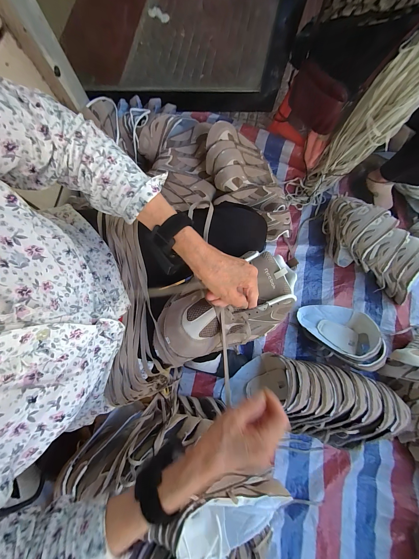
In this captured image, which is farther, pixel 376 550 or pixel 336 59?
pixel 376 550

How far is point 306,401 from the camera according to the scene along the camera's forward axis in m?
0.602

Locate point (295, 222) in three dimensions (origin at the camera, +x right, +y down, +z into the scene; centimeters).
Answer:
(36.2, -24.0, 91.0)

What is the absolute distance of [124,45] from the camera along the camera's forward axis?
0.816 metres

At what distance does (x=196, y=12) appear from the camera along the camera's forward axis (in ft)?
3.671

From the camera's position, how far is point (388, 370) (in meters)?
0.741

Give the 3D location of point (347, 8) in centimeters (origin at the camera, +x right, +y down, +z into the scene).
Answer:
(34.0, -66.7, 53.4)

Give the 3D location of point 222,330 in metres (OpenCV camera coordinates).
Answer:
(0.022, 0.088, 0.372)

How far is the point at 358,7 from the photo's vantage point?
20.55 inches

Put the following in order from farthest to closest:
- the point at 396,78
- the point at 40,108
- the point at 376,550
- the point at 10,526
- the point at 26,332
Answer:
the point at 376,550
the point at 396,78
the point at 10,526
the point at 40,108
the point at 26,332

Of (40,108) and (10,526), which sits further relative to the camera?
(10,526)

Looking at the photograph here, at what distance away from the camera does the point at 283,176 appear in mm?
974

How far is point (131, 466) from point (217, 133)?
91.1 centimetres

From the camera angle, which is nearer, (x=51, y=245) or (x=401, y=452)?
(x=51, y=245)

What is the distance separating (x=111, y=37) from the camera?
82.7 cm

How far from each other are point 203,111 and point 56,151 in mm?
903

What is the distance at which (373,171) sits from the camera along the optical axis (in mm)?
905

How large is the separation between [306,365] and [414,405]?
0.381 m

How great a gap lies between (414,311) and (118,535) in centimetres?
114.2

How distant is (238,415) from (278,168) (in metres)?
0.994

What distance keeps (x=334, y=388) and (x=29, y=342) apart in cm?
74.8

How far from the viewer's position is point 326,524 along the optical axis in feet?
2.322

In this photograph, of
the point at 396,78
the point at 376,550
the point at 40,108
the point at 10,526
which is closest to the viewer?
the point at 40,108
